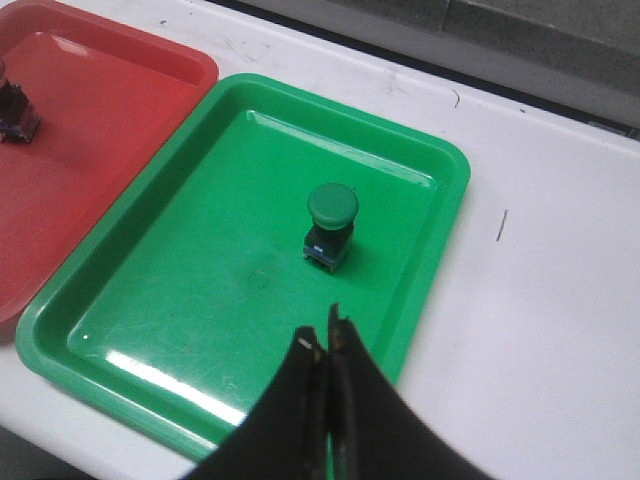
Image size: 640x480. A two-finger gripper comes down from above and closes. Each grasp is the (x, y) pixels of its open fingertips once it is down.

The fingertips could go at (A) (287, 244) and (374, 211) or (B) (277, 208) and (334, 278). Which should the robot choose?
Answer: A

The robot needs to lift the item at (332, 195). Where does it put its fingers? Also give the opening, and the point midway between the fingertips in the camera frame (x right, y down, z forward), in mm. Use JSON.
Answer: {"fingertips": [[293, 219], [366, 230]], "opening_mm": 58, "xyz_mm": [10, -3, 382]}

